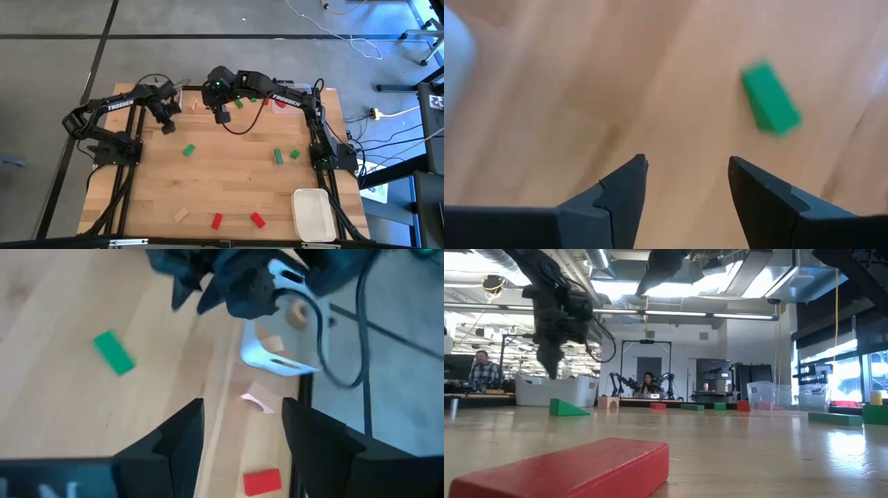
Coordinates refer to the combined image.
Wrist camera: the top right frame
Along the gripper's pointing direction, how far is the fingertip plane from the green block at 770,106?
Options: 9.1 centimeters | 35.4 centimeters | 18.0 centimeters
9.1 centimeters
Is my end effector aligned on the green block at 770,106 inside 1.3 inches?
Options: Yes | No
No
